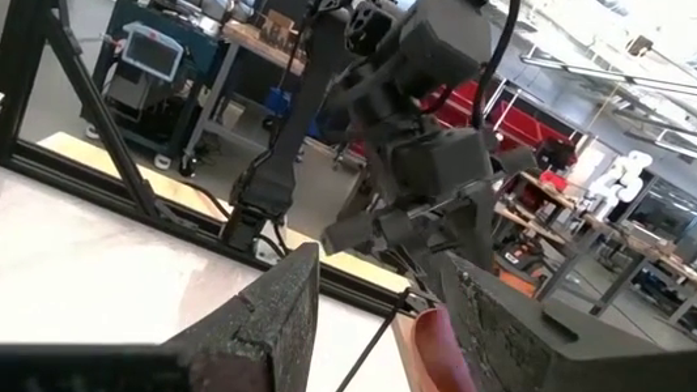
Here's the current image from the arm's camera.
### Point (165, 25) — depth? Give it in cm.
228 centimeters

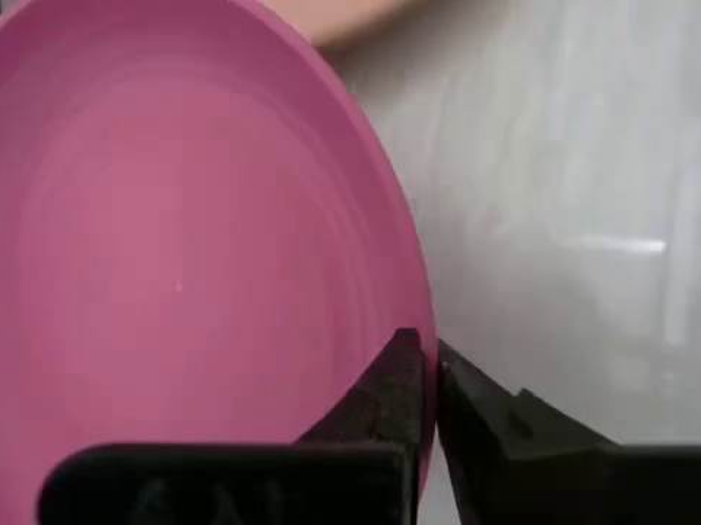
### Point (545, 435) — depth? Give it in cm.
6 centimeters

